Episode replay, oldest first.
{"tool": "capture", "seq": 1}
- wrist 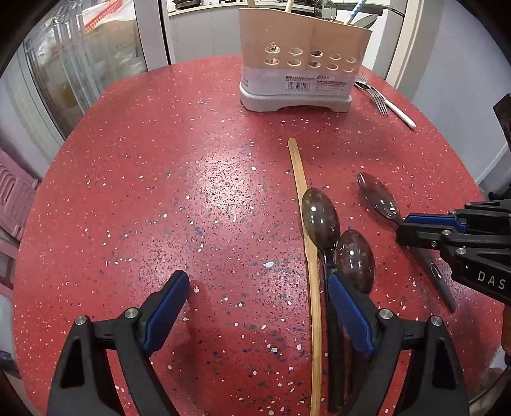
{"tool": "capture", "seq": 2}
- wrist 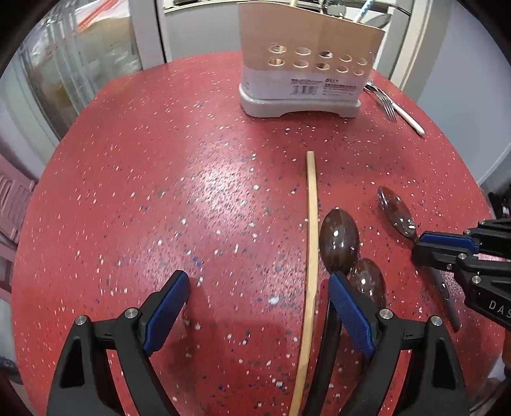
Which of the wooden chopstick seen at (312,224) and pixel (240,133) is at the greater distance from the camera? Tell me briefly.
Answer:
Pixel (240,133) is farther.
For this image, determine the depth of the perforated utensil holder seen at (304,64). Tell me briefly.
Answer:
The perforated utensil holder seen at (304,64) sits about 145mm away.
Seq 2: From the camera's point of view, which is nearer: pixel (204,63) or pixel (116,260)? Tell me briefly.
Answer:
Pixel (116,260) is closer.
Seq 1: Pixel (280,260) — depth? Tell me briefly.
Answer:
I'd estimate 131mm.
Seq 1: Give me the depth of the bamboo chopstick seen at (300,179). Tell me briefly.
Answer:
Estimated at 164mm.
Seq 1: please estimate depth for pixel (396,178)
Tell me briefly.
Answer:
It's roughly 172mm from the lens.
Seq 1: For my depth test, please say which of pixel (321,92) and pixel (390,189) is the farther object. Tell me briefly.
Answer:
Looks like pixel (321,92).
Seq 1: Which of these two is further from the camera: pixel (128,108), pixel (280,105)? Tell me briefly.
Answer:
Pixel (128,108), it's more distant.
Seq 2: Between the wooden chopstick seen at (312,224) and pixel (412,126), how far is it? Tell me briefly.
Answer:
Roughly 277mm in a straight line.
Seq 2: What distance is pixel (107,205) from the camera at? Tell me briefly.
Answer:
The depth is 145mm.
